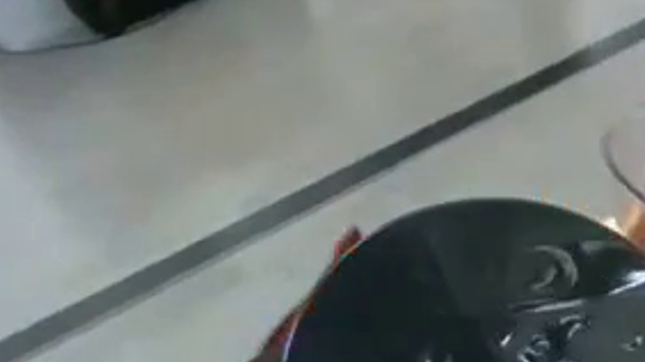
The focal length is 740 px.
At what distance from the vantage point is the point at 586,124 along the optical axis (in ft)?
5.52

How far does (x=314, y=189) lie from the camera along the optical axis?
1.76 m

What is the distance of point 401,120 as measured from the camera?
1.88 metres

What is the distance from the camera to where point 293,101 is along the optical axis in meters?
2.06

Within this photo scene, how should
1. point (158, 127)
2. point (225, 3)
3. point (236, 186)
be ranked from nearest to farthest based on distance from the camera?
point (236, 186), point (158, 127), point (225, 3)

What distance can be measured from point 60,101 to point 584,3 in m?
1.57

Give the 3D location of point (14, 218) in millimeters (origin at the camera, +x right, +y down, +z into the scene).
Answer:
(-770, 100, 1978)

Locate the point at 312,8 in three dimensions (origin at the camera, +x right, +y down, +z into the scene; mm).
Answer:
(-24, -543, 2419)

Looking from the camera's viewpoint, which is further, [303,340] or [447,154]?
[447,154]

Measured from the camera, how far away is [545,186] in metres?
1.57

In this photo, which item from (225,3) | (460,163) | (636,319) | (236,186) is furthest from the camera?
(225,3)

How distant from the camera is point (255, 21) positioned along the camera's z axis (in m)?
2.44

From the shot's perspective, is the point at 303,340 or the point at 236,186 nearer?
the point at 303,340

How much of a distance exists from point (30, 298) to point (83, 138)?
1.933 ft

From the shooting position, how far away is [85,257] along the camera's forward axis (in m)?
1.79

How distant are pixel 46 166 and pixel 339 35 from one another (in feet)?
2.95

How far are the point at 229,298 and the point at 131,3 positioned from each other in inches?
53.36

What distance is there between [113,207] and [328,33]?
2.722 feet

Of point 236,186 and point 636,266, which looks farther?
point 236,186

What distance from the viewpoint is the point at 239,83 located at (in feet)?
7.20

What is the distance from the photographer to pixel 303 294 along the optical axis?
1519 mm

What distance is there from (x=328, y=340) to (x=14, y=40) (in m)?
2.92

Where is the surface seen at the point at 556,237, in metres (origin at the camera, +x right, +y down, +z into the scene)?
(0.027, 0.006, 0.083)
